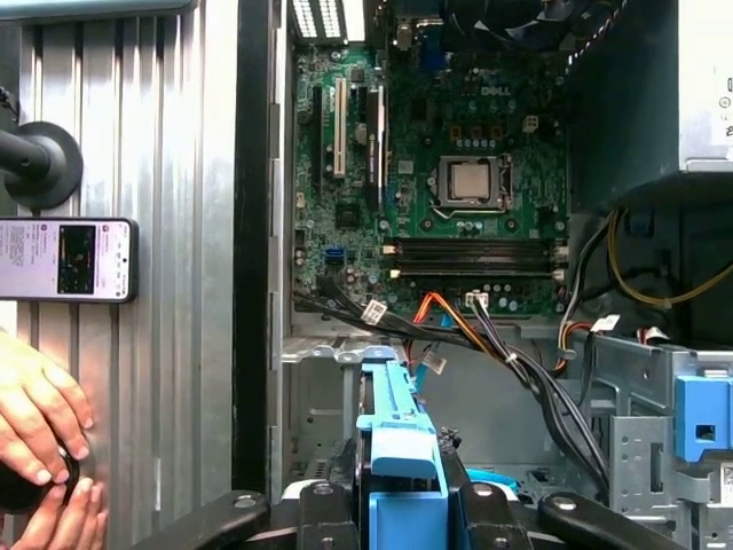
Query: Give me the depth of the motherboard at <459, 229>. In millimeters, please. Roughly is fine. Use a full sentence.
Result: The z-distance from the camera to the motherboard at <459, 229> is 406 mm.
Query: Distance of the point at <345, 218> from the lens? In millimeters, please. Roughly is fine. Use a full sentence.
Result: Relative to the camera, the point at <345, 218> sits at a depth of 407 mm.
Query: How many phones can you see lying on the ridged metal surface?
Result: There is one phone on the ridged metal surface.
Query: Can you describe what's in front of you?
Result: I'm looking down into an open desktop computer case, with its circuit board, processor, slots and loose cables exposed. To the left is a ridged metal surface with a phone lying on it, and a person's hands are at the lower left. Black gripper parts and a blue plastic piece are at the bottom of the view.
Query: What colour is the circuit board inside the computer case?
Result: The circuit board is green.
